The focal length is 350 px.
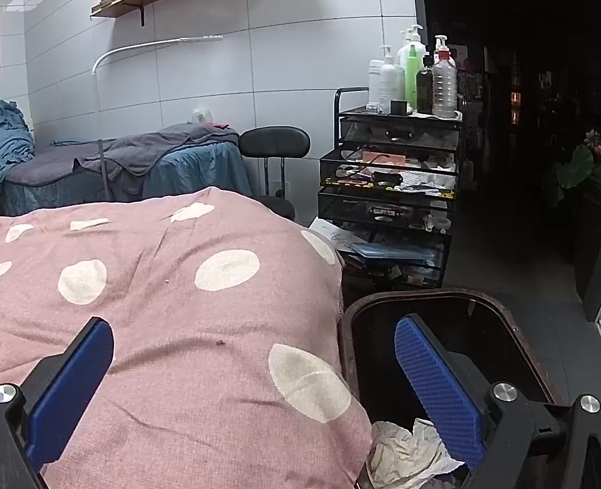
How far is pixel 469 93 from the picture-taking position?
2.751 meters

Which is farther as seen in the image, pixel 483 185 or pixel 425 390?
pixel 483 185

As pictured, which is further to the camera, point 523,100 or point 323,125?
point 523,100

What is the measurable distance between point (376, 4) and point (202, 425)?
1.431 meters

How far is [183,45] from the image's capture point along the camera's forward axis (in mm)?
1499

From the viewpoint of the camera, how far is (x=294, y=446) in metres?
0.191

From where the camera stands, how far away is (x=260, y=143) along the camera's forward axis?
1.433 m

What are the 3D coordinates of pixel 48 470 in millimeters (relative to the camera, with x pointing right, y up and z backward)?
(-133, -131, -127)

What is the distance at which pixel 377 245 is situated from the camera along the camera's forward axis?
2.944 feet

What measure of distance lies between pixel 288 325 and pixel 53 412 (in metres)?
0.240

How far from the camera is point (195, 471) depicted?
154 mm

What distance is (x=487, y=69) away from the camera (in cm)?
263.2

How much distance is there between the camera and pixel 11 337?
0.815 ft

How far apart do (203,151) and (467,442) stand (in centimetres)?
127.6

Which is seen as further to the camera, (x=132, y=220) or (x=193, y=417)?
(x=132, y=220)

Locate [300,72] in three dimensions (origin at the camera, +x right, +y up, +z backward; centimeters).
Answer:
(1.4, 71.6, -135.4)

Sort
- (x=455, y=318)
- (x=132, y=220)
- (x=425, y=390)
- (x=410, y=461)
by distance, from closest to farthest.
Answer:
(x=425, y=390) < (x=410, y=461) < (x=455, y=318) < (x=132, y=220)

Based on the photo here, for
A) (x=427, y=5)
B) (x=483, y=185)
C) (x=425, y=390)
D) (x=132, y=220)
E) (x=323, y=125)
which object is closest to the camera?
(x=425, y=390)

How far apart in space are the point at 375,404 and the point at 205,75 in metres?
1.589

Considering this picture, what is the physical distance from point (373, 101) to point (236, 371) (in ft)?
3.267

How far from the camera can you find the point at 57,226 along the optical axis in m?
0.514

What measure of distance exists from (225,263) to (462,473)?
16.95 inches

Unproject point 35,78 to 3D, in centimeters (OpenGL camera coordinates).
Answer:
(-223.2, 140.9, -212.1)
